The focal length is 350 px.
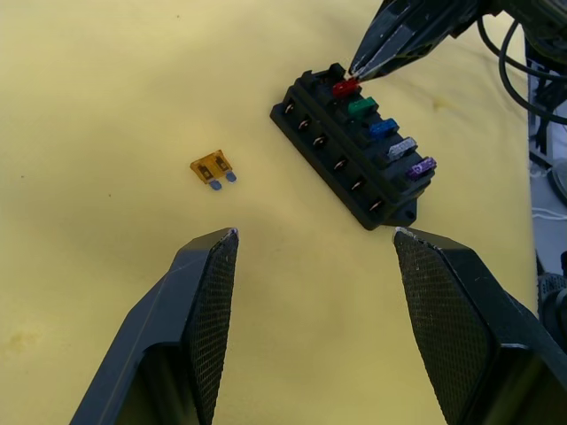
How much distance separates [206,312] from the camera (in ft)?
0.224

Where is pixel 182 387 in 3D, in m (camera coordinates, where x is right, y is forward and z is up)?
(-0.018, 0.061, -0.031)

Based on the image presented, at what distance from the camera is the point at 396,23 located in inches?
6.49

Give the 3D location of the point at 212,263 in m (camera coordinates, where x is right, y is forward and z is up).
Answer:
(-0.015, 0.074, -0.011)

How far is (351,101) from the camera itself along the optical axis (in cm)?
18.4

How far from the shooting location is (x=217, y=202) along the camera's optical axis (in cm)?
16.1

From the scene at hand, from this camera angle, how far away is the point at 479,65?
303 mm

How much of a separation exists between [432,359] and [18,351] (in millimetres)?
125

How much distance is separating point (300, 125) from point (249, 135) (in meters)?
0.028

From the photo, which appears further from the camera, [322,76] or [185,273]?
[322,76]

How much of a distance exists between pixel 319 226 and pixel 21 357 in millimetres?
129

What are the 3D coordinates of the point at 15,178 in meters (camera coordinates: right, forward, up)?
(-0.105, 0.135, 0.013)

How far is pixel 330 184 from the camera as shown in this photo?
0.190 meters

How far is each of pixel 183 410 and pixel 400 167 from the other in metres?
0.149

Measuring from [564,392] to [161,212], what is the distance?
0.137 m

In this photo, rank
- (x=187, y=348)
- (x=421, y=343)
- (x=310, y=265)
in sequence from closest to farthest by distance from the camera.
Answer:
(x=187, y=348) → (x=421, y=343) → (x=310, y=265)

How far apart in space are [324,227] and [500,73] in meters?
0.253

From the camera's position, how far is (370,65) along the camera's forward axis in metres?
0.179

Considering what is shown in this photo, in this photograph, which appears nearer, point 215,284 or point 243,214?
point 215,284

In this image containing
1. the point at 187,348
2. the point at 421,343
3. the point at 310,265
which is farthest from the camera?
the point at 310,265

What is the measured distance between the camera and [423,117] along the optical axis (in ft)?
0.794

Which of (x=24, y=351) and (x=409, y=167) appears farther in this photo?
(x=409, y=167)

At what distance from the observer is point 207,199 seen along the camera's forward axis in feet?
0.524
